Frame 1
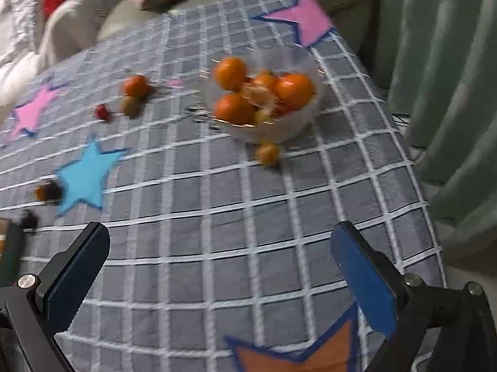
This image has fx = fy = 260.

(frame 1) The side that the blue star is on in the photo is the left.
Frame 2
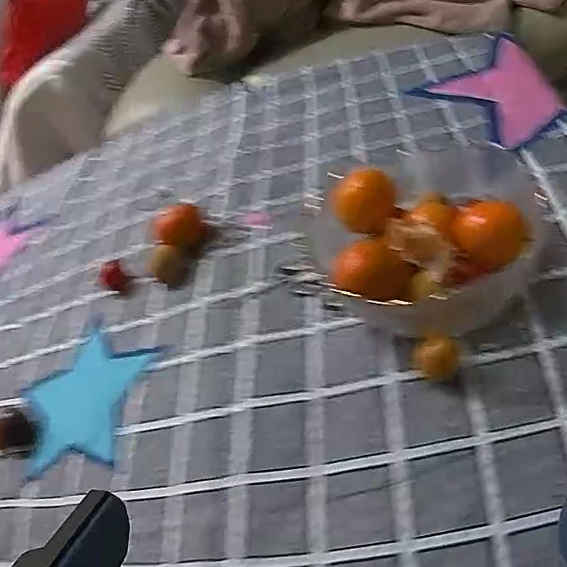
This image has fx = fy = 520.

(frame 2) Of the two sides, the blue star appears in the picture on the left.
